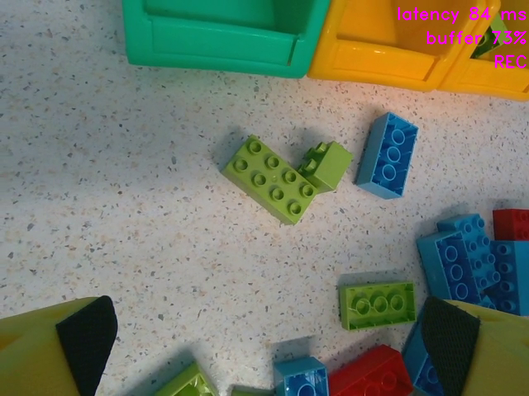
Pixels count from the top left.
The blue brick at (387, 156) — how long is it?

approx. 0.067 m

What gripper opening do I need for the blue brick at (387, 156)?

approx. 0.038 m

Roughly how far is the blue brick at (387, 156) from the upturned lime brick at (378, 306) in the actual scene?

approx. 0.119 m

